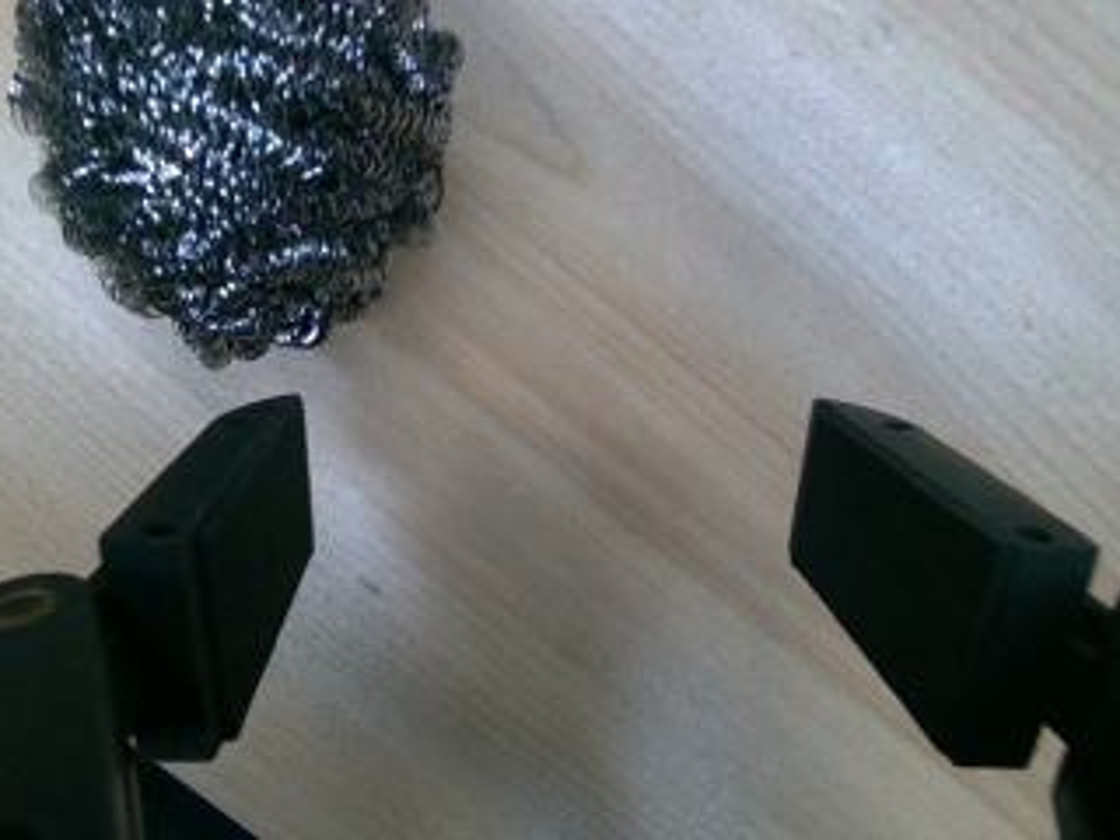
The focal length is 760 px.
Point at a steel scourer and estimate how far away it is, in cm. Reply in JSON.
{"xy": [236, 166], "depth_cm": 8.7}
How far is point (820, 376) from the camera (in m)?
0.130
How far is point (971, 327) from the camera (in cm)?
12.8
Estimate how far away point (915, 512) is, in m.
0.076
